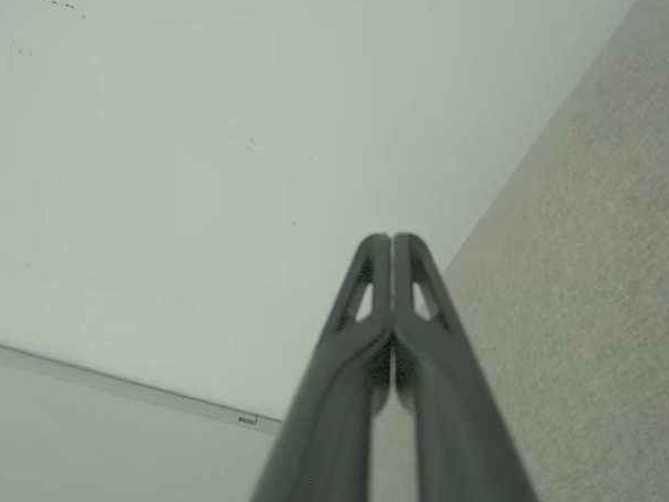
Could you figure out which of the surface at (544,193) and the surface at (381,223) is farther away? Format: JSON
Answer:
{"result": "surface at (381,223)"}
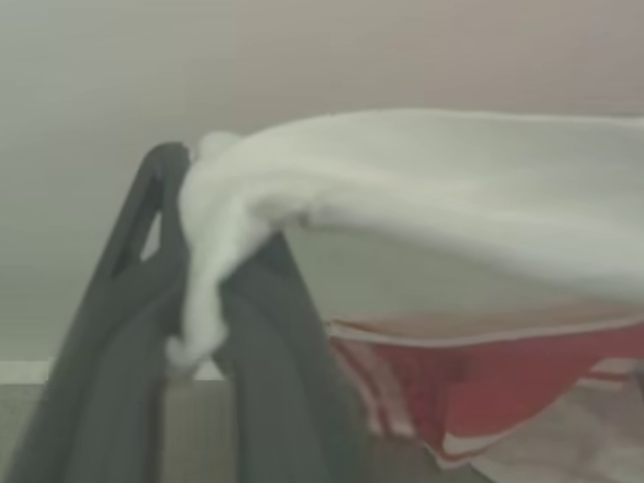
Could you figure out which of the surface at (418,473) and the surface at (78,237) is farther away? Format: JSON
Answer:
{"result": "surface at (78,237)"}
